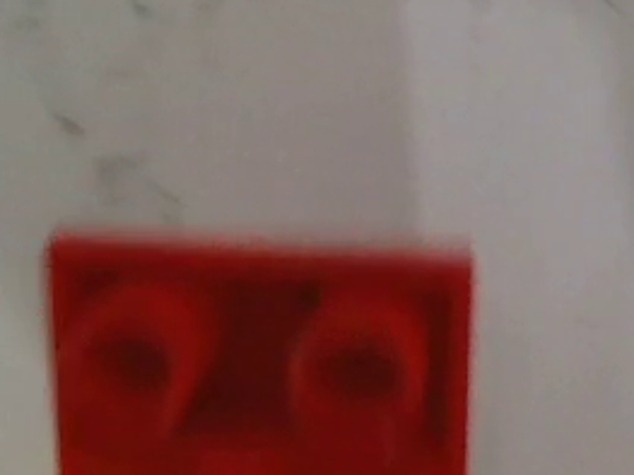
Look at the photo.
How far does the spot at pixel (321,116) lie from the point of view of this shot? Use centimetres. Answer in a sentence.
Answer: The spot at pixel (321,116) appears at a camera distance of 10.8 centimetres.
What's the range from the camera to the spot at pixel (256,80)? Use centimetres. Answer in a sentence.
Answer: In this image, the depth of the spot at pixel (256,80) is roughly 11.1 centimetres.
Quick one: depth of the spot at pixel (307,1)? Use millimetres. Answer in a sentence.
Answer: The estimated depth of the spot at pixel (307,1) from the camera is 111 millimetres.
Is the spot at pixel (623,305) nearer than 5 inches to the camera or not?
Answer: Yes
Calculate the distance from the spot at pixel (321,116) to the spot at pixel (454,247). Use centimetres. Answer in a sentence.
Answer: As the crow flies, the spot at pixel (321,116) to the spot at pixel (454,247) is 2.1 centimetres.
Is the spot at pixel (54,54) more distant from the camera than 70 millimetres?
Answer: Yes
